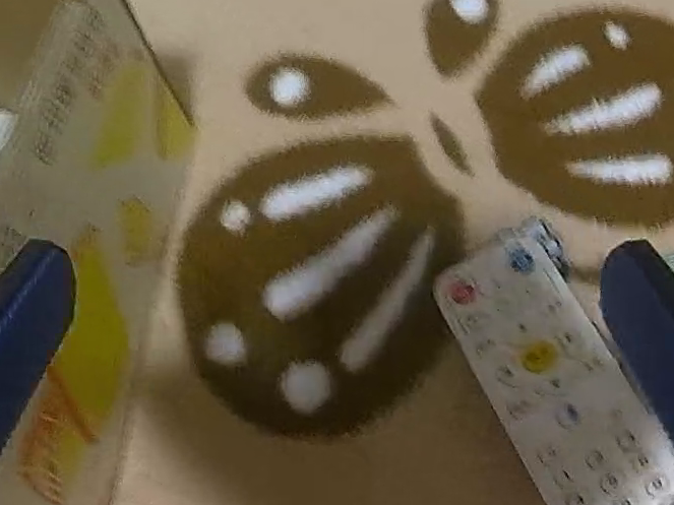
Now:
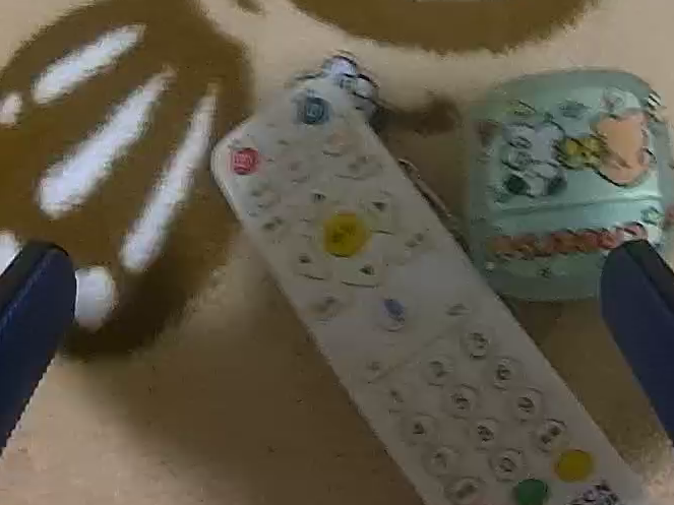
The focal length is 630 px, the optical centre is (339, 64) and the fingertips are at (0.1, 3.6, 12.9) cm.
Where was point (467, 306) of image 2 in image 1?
[623, 412]
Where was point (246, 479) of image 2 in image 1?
out of view
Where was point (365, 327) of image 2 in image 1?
[548, 424]
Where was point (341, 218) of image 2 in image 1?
[538, 344]
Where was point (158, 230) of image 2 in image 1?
[375, 338]
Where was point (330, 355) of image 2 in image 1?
[517, 443]
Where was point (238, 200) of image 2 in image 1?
[455, 323]
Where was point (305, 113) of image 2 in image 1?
[515, 263]
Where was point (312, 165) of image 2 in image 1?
[519, 302]
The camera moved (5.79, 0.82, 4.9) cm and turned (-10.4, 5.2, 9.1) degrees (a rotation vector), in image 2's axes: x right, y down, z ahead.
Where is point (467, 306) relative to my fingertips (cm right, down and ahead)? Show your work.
Same point in image 1: (623, 412)
Lens distortion: too large to triangulate
Depth ≈ 13.6 cm
Right of the camera ≈ 2.9 cm
Down from the camera ≈ 5.6 cm
From the fingertips = (right, down, depth) − fingertips = (2.9, 5.6, 13.6) − (0.1, 3.6, 12.9) = (2.8, 2.0, 0.7) cm
Between the fingers? no
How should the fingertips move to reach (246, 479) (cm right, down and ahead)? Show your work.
Same point in image 1: out of view, so can't triangulate
Depth ≈ 13.6 cm
Right of the camera ≈ -2.4 cm
Down from the camera ≈ 10.7 cm
From the fingertips = (right, down, depth) − fingertips = (-2.4, 10.7, 13.6) − (0.1, 3.6, 12.9) = (-2.5, 7.1, 0.7) cm
Between the fingers? no
